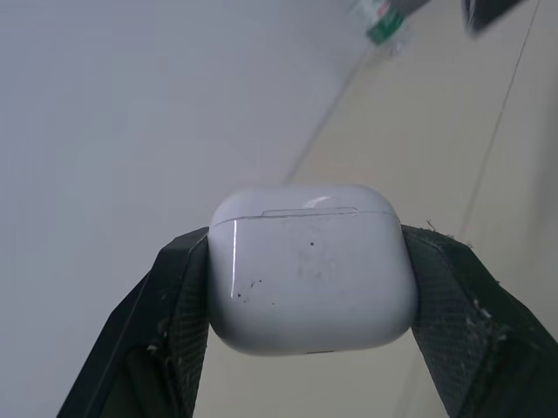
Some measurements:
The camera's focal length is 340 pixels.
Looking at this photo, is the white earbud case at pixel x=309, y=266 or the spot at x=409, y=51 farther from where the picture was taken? The spot at x=409, y=51
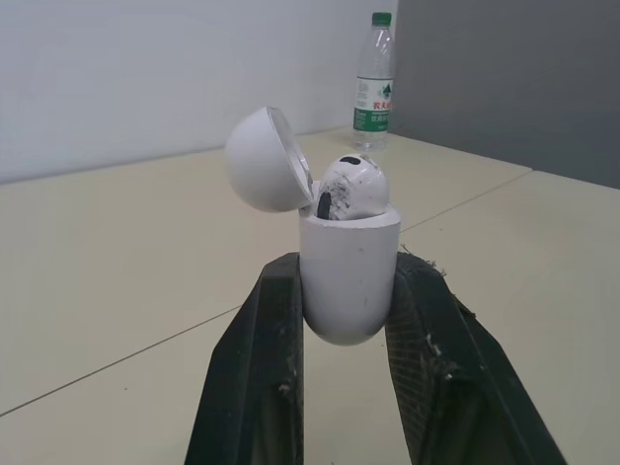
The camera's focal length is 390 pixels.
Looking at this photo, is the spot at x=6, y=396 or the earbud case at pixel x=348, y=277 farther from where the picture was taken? The spot at x=6, y=396
